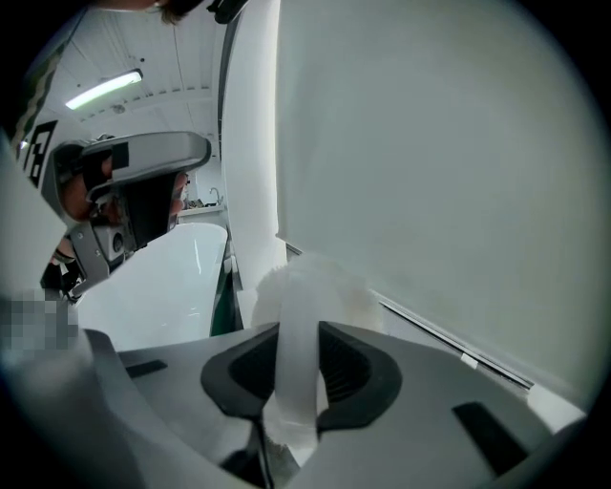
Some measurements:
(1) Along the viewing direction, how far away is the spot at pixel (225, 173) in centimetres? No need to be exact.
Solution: 41
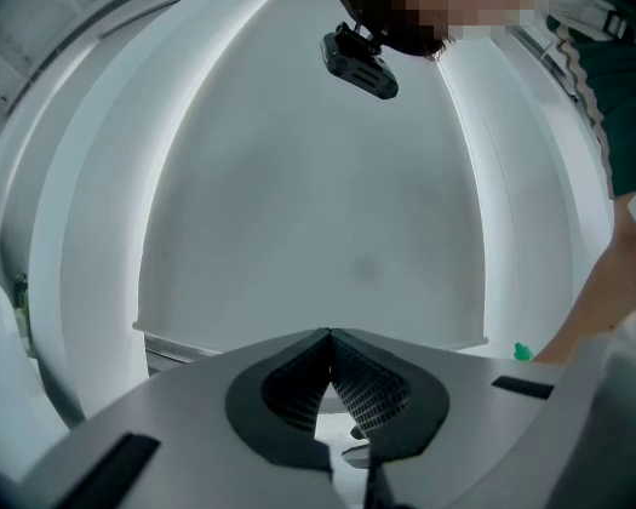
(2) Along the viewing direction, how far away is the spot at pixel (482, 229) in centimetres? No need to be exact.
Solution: 34
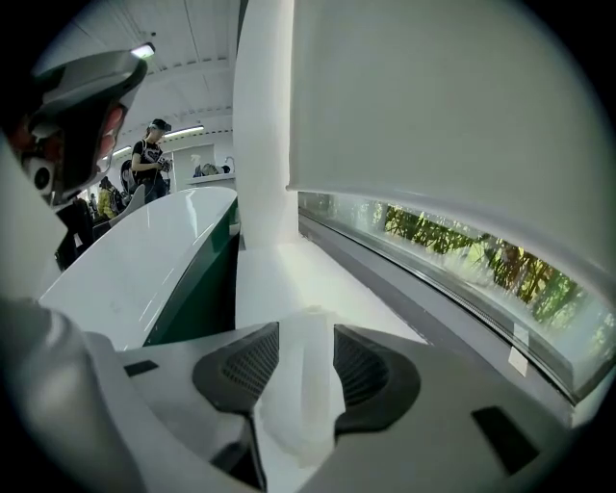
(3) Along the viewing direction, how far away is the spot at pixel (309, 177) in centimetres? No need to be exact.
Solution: 30
